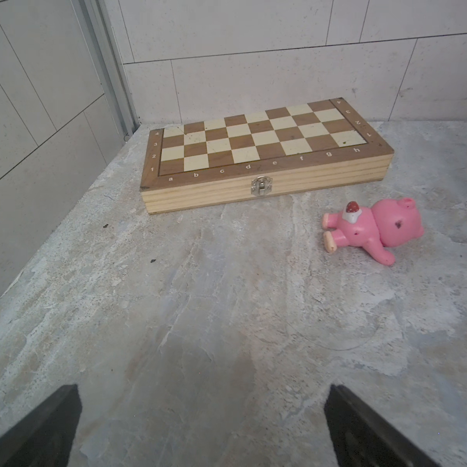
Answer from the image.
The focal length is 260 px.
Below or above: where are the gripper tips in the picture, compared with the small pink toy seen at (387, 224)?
Below
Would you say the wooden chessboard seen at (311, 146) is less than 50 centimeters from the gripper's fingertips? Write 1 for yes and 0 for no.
1
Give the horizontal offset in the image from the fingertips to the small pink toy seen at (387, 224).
Right by 13.6 centimeters
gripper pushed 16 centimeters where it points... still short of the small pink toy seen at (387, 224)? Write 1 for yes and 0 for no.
0
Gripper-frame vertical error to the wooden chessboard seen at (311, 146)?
Up by 5.6 centimeters
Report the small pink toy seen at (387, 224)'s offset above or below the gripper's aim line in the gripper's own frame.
Up by 1.8 centimeters
